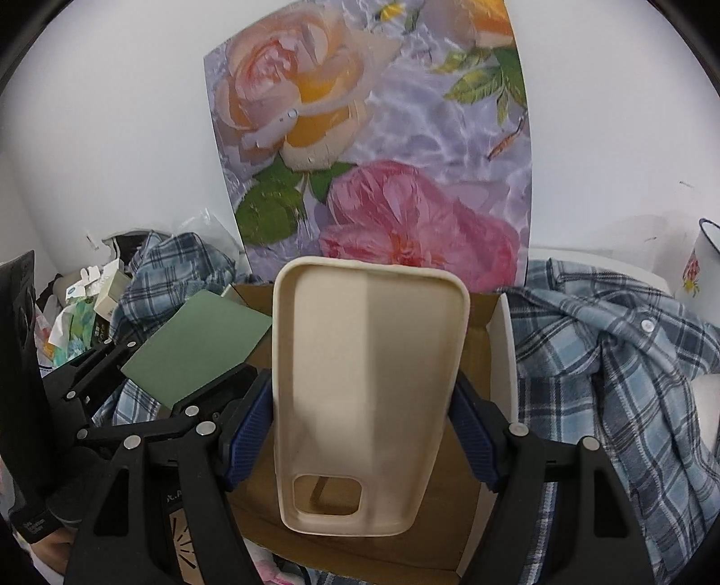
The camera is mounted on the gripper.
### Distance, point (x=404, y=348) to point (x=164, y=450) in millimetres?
That's roughly 97 mm.

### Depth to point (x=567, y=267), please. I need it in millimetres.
Its depth is about 189 mm.

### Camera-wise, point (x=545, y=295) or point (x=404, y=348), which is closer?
Point (x=404, y=348) is closer.

